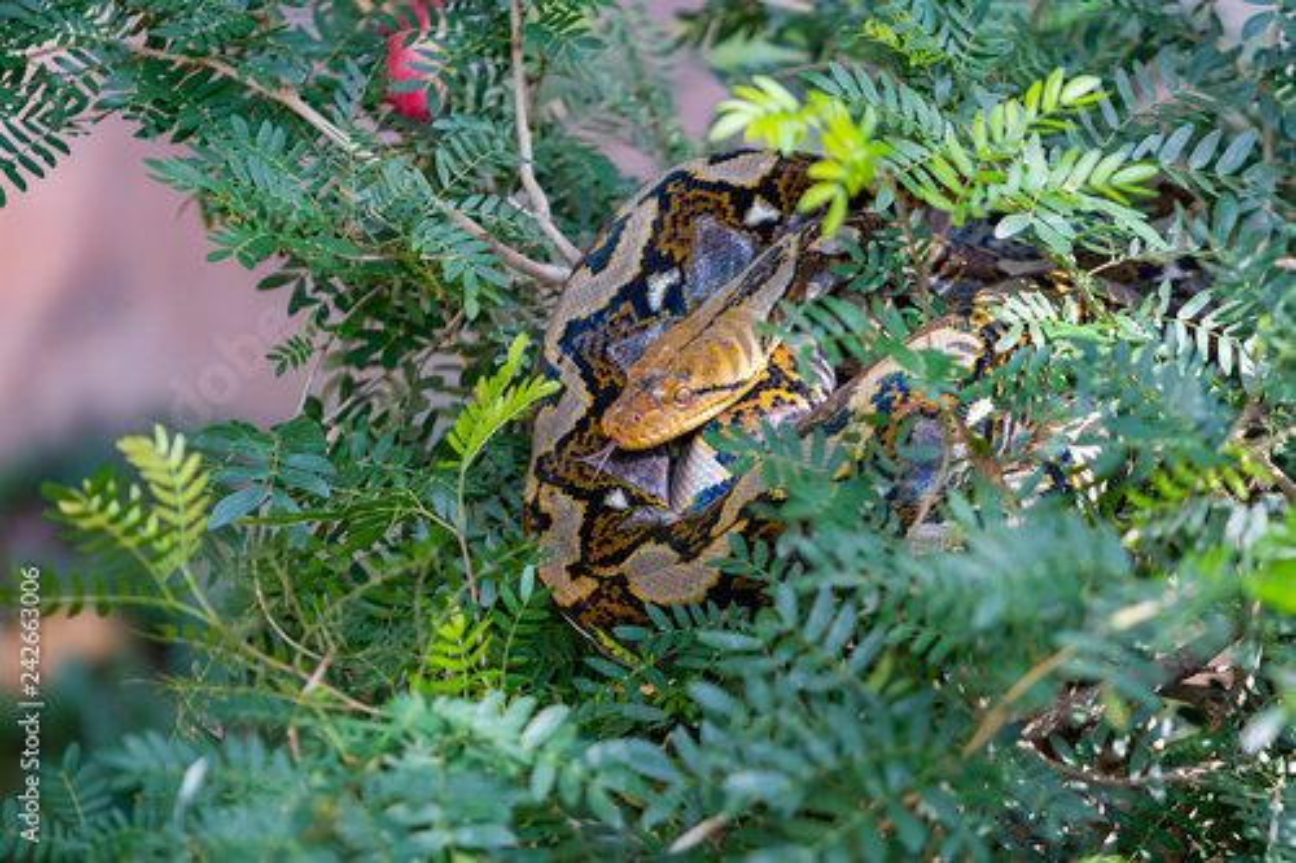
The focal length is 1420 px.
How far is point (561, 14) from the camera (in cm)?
71.3
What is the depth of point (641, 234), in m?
0.774
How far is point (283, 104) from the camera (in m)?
0.707
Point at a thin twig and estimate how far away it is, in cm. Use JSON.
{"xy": [364, 154], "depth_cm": 67.9}
